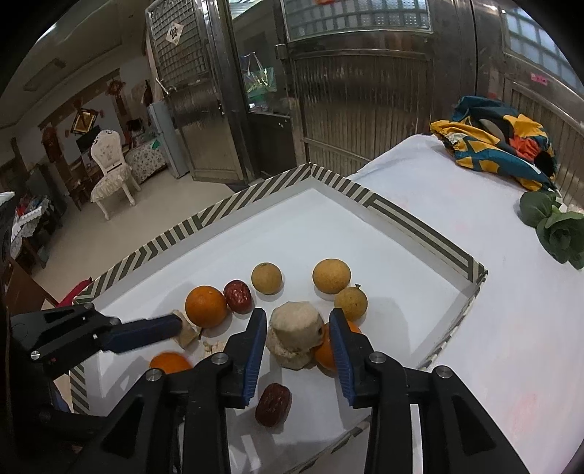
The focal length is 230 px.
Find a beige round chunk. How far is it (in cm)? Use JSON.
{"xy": [296, 323], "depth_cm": 11.1}
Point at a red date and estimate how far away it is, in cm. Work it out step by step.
Location: (238, 295)
Edges: (232, 280), (244, 313)
Size in the image = √((244 - 232)² + (313 - 280)²) = 35 px
True size ≈ 2.6 cm
Distance from the camera = focal length × true size / size in the image = 230 × 2.6 / 35 = 17.1 cm
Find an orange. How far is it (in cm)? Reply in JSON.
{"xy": [205, 305], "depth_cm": 14.6}
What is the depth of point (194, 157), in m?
1.974
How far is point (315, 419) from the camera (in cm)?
11.2
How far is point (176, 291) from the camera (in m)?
0.191
